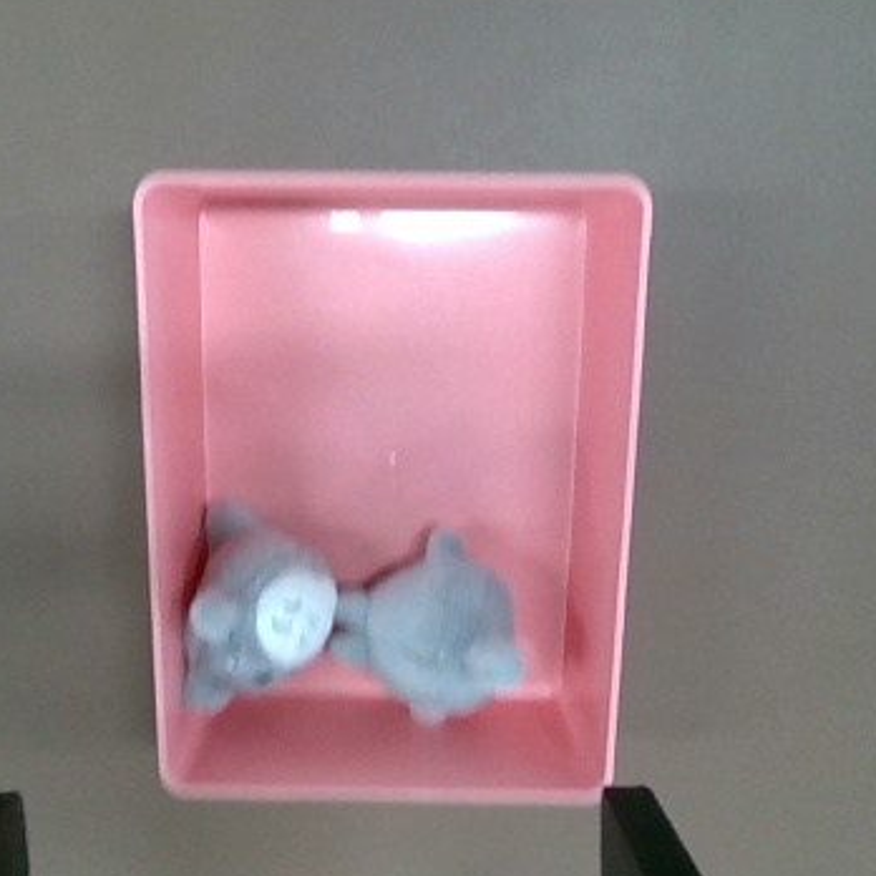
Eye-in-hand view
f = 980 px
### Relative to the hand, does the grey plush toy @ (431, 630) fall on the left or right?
The answer is right.

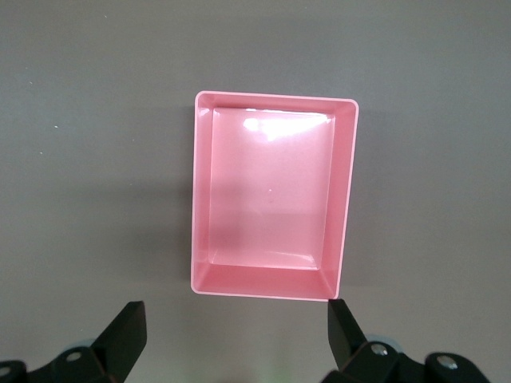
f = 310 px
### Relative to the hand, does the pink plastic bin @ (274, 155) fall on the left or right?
The answer is right.

